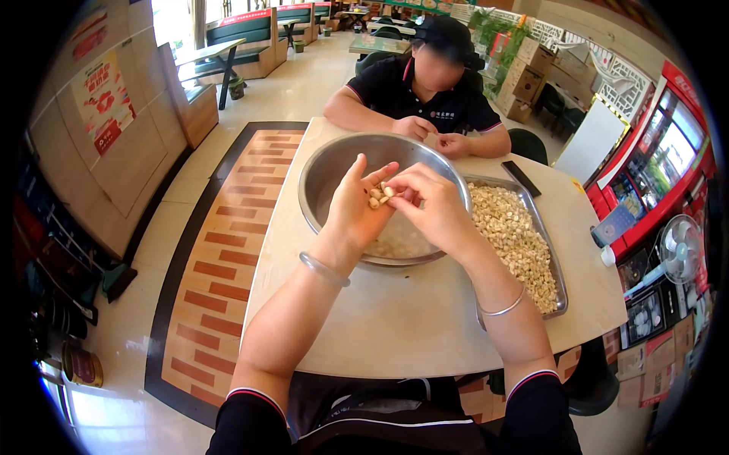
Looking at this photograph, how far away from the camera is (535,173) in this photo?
2.163 ft

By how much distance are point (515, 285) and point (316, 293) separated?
243 mm

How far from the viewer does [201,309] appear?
0.945 metres

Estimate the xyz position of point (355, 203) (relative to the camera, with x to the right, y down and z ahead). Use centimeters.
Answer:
(-1.3, -3.2, 27.5)

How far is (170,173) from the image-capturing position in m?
1.405

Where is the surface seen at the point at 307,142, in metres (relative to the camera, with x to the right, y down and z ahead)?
(-0.164, -0.245, 0.603)

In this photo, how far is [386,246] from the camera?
1.334 feet

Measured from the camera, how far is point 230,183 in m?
1.409

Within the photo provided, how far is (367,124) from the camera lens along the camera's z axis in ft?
1.954

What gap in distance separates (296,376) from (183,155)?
1958 millimetres

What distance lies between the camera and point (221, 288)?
3.398ft

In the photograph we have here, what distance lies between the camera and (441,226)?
10.02 inches

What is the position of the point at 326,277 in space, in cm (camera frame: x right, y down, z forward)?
(-4.6, 5.4, 25.9)

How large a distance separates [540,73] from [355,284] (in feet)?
10.891

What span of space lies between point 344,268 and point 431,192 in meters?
0.132

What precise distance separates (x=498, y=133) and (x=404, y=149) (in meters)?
0.424

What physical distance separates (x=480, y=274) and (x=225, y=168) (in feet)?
11.420

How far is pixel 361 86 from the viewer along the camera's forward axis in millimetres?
643
